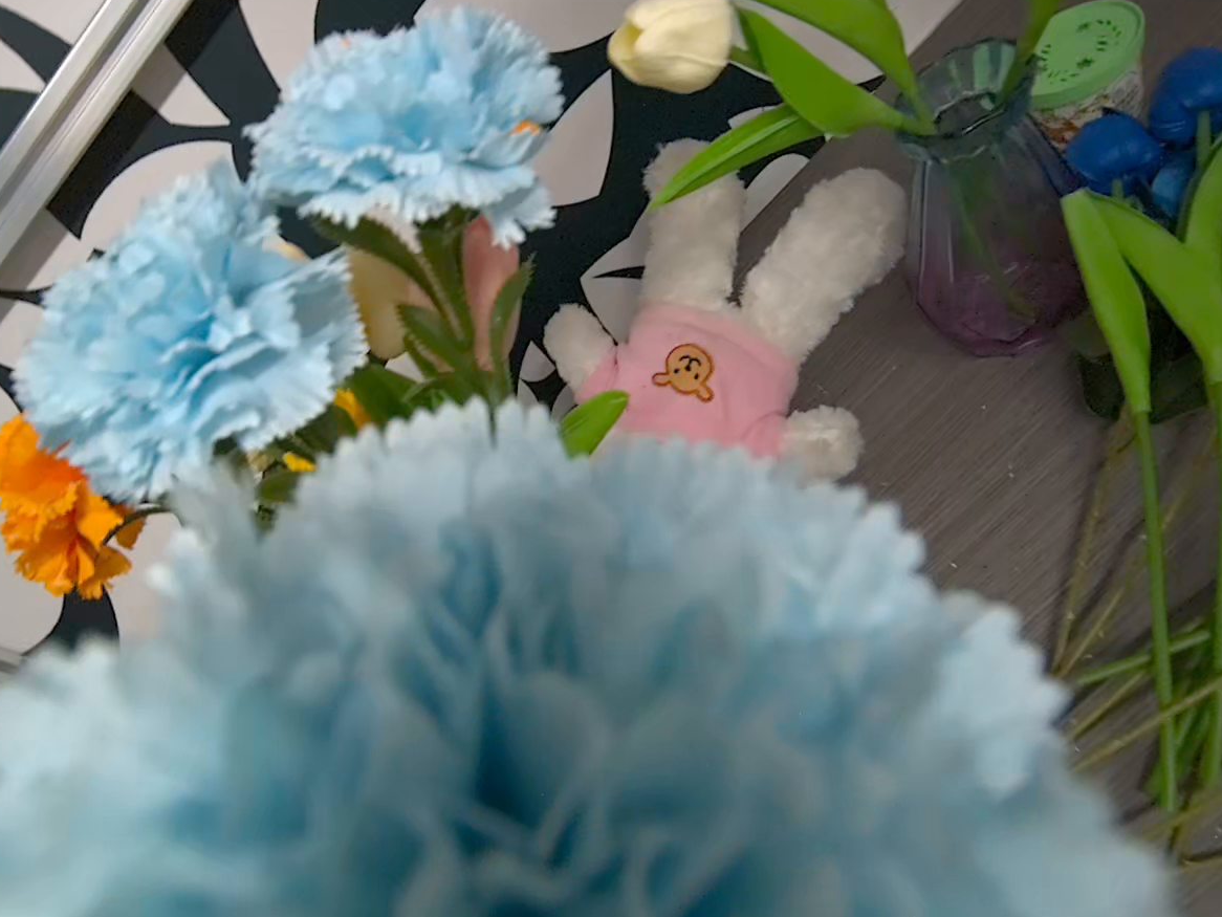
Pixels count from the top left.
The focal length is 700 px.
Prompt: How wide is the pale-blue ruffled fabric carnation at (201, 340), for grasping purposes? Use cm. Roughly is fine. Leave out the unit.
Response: 6

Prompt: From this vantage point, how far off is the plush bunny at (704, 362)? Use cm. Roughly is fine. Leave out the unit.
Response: 44

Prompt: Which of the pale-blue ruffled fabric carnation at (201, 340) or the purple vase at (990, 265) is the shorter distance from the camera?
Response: pale-blue ruffled fabric carnation

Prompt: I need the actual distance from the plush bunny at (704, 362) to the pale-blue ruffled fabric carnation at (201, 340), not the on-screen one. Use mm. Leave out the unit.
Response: 358

